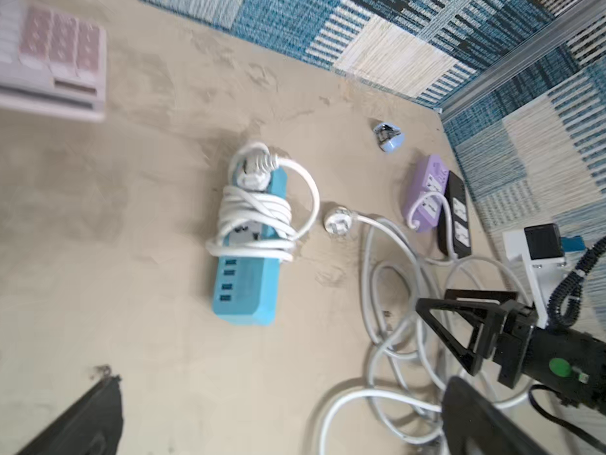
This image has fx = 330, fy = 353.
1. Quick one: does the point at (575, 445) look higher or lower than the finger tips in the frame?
Lower.
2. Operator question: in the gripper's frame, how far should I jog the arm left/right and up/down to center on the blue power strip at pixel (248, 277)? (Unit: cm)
Left 3.1 centimeters; down 9.5 centimeters.
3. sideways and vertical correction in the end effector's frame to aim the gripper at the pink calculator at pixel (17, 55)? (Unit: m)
Left 0.237 meters; up 0.067 meters.
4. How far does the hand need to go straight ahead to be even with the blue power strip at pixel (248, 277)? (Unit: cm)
Roughly 16.8 centimeters.
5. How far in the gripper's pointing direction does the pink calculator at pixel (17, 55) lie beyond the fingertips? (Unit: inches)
Roughly 10.0 inches.
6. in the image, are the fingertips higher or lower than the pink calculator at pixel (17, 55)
Lower.
